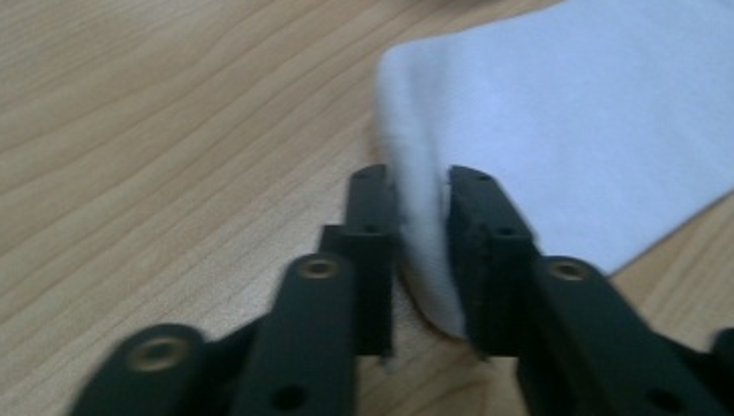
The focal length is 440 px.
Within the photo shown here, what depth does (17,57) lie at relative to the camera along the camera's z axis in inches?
5.50

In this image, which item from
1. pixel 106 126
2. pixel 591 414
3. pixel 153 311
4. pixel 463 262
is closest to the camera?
pixel 591 414

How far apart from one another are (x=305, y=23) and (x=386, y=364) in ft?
0.361

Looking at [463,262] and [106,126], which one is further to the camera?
[106,126]

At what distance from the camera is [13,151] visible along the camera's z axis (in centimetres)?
12.7

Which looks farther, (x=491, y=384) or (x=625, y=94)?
(x=625, y=94)

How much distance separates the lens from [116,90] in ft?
0.445

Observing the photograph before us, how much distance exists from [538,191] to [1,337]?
0.136 meters

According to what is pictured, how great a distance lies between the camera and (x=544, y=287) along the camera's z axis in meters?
0.068

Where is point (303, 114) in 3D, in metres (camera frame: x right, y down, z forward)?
(-0.019, -0.028, 0.134)

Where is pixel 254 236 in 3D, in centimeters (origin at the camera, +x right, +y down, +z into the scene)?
(-3.0, 0.8, 11.9)

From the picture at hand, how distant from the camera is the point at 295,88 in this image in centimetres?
13.7

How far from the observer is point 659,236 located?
0.117m

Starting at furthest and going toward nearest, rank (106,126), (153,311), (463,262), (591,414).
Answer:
(106,126) → (153,311) → (463,262) → (591,414)

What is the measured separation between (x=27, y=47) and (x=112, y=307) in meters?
0.090

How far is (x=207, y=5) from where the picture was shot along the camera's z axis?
0.492ft

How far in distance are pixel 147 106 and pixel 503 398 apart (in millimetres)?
128

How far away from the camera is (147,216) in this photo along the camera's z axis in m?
0.120

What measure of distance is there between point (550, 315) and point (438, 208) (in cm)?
4.1

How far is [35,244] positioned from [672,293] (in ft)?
0.552

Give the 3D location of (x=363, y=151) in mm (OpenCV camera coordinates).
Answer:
(-1, -17, 129)

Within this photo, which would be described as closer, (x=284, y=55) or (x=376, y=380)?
(x=376, y=380)

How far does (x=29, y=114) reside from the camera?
13.2cm
